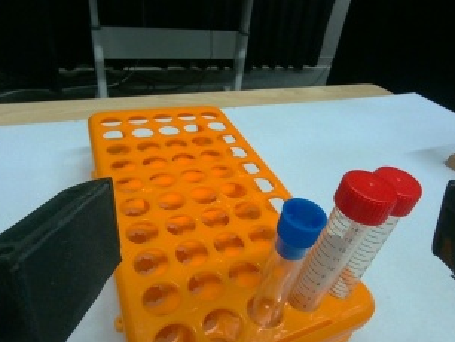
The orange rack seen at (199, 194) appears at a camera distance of 0.225 meters.
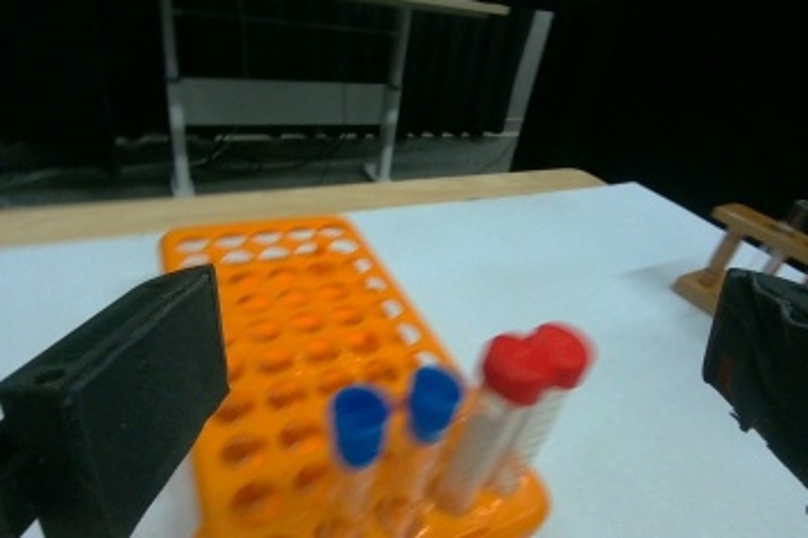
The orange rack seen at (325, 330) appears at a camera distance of 0.255 meters.
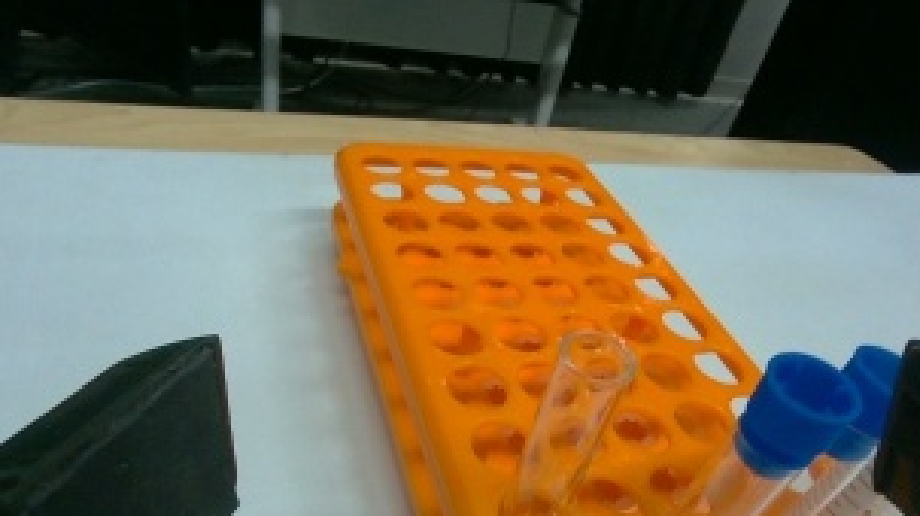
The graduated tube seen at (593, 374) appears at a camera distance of 0.130 meters.
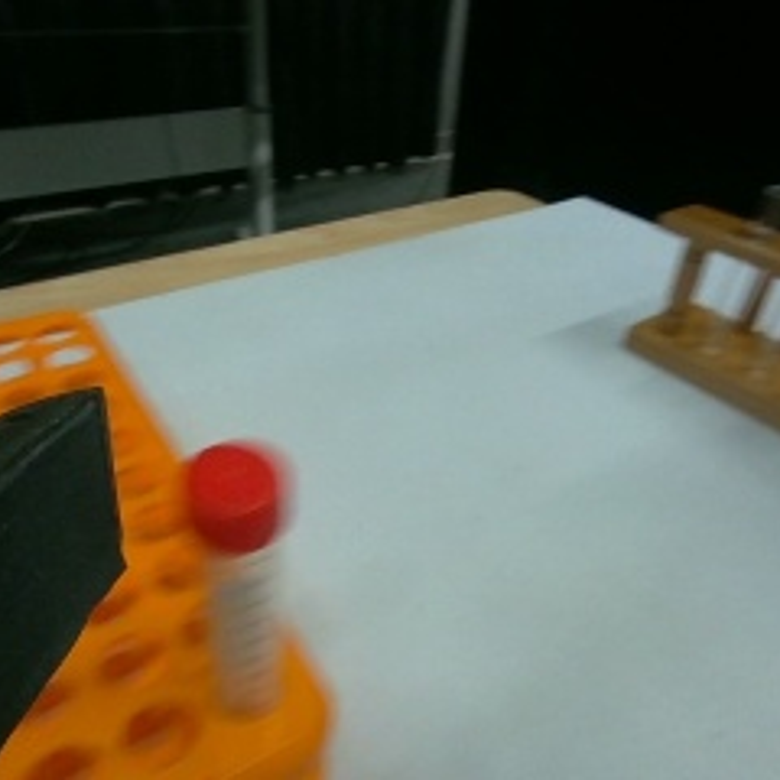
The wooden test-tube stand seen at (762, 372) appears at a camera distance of 0.387 meters.
